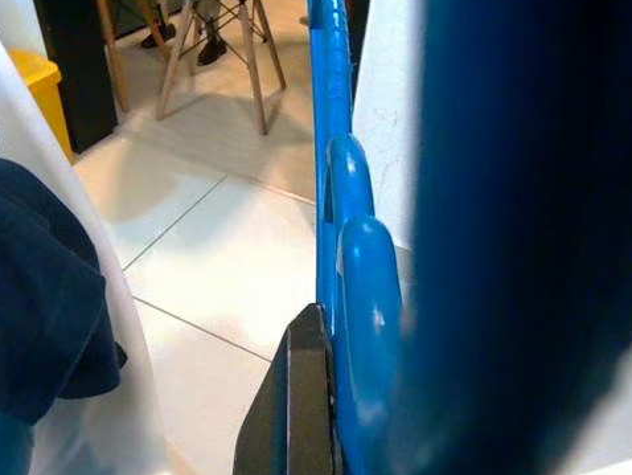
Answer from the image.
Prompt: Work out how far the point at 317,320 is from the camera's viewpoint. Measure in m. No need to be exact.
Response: 0.09 metres

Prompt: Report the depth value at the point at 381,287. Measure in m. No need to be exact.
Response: 0.07 metres

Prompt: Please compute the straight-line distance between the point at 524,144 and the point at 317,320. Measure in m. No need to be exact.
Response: 0.04 metres

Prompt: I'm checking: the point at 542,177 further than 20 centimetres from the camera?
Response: no

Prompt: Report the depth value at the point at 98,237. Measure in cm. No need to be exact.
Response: 51 centimetres

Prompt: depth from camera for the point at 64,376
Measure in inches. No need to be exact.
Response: 12 inches

